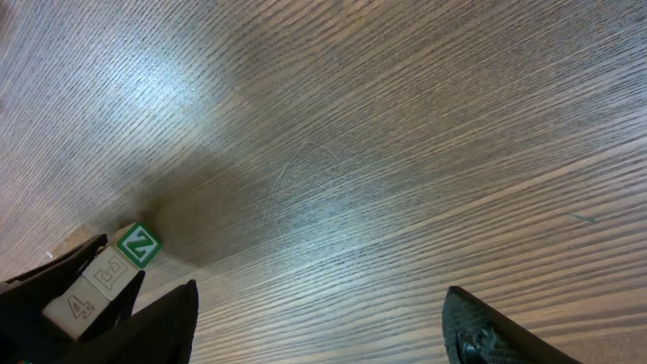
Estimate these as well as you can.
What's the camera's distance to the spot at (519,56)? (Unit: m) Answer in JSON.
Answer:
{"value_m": 0.148}
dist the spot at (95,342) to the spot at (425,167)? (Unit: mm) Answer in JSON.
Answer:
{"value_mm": 168}
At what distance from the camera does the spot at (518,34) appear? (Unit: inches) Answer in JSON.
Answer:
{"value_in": 5.6}
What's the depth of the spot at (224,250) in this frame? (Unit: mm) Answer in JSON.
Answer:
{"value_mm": 267}
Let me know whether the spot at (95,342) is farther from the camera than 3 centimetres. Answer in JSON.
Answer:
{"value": true}
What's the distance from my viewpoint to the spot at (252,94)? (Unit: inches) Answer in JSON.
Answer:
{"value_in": 7.4}
